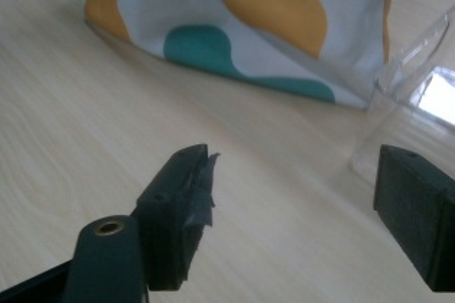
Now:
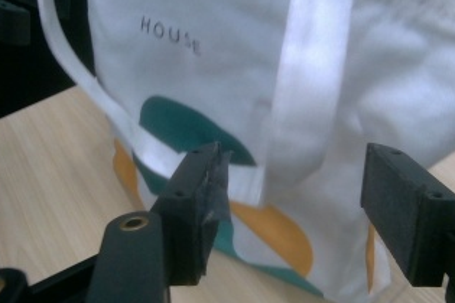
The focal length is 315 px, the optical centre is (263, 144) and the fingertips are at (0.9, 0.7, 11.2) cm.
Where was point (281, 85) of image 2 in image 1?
out of view
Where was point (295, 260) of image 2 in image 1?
[305, 36]
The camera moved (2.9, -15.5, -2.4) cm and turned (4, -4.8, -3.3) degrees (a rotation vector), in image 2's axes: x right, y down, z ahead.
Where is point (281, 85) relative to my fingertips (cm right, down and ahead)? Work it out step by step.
Same point in image 1: out of view, so can't triangulate
Estimated depth: about 10.5 cm
Right of the camera = (x - centre x) * depth / focal length = (281 - 263) * 10.5 / 315 = 0.6 cm
Down from the camera = (y - centre y) * depth / focal length = (85 - 144) * 10.5 / 315 = -2.0 cm
From the fingertips = (right, down, depth) - fingertips = (0.6, -2.0, 10.5) - (0.9, 0.7, 11.2) = (-0.3, -2.7, -0.7) cm
Between the fingers? no
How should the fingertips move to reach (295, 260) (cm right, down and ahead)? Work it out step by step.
Same point in image 1: (305, 36)
Lens distortion: small
Corrected for the turn = (305, 36) rotated by (-4, 4.8, 3.3) degrees = (337, 62)
Disparity in y = 62 - 260 = -198 px
Pixels from centre = 62 - 144 = -82 px
Depth = (focal length * move down - pixels from centre * move ahead) / disparity = (315 * (-15.5) - (-82) * (-2.4)) / (-198) = (-4882.5 - 196.8) / (-198) = -5079.3 / (-198) = 25.7 cm
Right of the camera = (x - centre x) * depth / focal length = (295 - 263) * 25.7 / 315 = 2.6 cm
Down from the camera = (y - centre y) * depth / focal length = (260 - 144) * 25.7 / 315 = 9.5 cm
From the fingertips = (right, down, depth) - fingertips = (2.6, 9.5, 25.7) - (0.9, 0.7, 11.2) = (1.7, 8.8, 14.5) cm
Between the fingers? no
